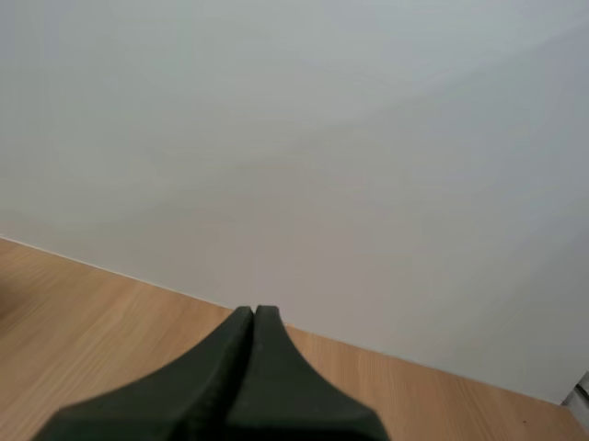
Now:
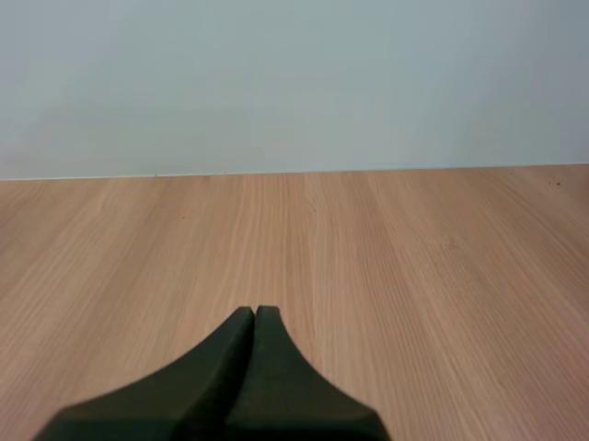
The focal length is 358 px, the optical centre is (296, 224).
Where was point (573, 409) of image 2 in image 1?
out of view
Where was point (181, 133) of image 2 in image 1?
[214, 267]
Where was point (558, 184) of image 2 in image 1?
[523, 421]
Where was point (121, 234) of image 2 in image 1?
[133, 354]
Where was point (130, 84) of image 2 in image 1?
[188, 220]
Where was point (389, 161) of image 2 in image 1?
[382, 345]
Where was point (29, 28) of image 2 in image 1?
[130, 161]
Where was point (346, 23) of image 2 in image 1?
[377, 237]
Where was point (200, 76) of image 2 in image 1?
[247, 234]
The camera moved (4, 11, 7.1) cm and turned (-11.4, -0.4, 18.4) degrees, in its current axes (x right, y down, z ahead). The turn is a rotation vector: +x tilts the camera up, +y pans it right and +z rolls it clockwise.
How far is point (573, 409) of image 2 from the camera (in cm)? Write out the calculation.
In image 1: out of view, so can't triangulate
Depth by eye ~ 21.7 cm
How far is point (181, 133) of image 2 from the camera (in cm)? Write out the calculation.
In image 1: (214, 267)
Lens distortion: small
Corrected for the turn = (214, 267) rotated by (11.4, 0.4, -18.4) degrees = (224, 220)
Parallax in y = 220 - 133 = 87 px
Pixels from centre = 220 - 224 = -4 px
Depth = (focal length * move down - pixels from centre * move ahead) / parallax = (358 * 11 - (-4) * 7.1) / 87 = (3938 - (-28.4)) / 87 = 3966.4 / 87 = 45.6 cm
